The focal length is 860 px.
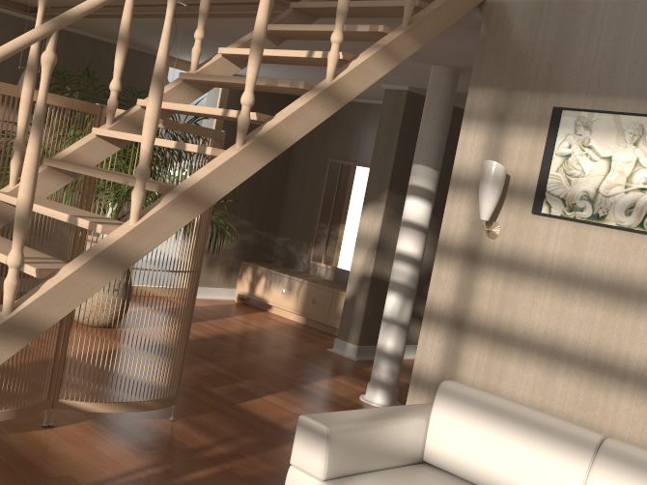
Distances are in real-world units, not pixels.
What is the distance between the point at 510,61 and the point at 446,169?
153 inches

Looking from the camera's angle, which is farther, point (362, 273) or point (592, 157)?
point (362, 273)

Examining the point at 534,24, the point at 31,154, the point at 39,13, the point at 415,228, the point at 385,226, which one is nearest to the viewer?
the point at 31,154

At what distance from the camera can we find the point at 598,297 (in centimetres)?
371

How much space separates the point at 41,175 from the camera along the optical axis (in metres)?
3.67

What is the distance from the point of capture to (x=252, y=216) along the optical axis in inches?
374

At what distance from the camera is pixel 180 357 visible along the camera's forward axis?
4.72m

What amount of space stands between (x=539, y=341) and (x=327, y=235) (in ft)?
18.0

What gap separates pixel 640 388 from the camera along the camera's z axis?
3562 mm

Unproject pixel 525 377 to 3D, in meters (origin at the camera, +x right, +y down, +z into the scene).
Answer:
(0.91, 0.61, 3.91)

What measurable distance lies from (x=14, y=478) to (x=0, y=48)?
1934 mm

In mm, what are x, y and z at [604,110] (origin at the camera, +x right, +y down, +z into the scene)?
(1211, -570, 3757)

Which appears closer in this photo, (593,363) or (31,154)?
(31,154)

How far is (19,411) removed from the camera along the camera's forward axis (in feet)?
13.2

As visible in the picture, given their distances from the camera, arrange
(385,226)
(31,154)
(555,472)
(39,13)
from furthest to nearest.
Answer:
(385,226) → (39,13) → (555,472) → (31,154)

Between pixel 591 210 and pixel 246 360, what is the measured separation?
11.6 ft

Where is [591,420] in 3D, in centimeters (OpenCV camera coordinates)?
(113, 75, 369)

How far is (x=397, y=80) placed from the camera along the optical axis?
7.08m

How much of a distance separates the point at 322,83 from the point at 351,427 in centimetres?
140

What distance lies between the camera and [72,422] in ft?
14.5

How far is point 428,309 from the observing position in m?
4.30

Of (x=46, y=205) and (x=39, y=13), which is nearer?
(x=46, y=205)

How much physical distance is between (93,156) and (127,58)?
443 centimetres
